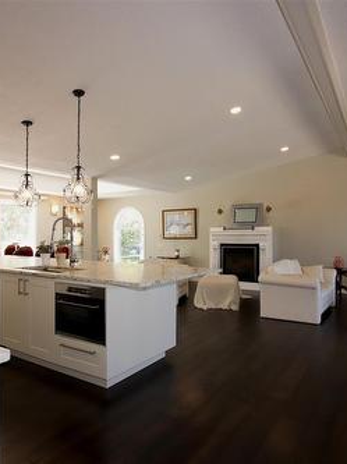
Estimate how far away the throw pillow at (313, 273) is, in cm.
511.3
